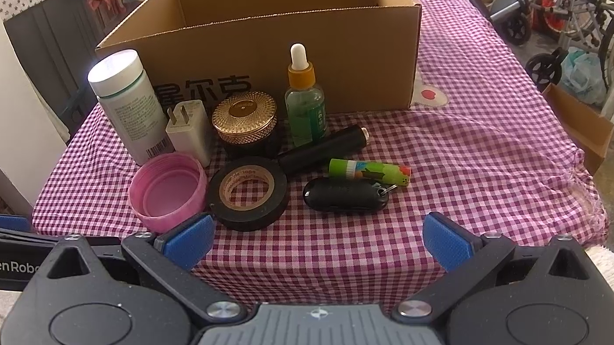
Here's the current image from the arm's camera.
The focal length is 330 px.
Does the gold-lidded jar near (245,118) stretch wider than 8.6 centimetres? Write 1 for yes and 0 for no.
0
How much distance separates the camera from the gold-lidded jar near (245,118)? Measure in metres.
0.263 metres.
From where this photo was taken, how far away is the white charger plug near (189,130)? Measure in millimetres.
257 millimetres.
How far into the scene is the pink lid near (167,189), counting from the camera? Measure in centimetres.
26.5 centimetres.
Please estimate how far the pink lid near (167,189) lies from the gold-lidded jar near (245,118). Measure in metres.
0.096 metres.
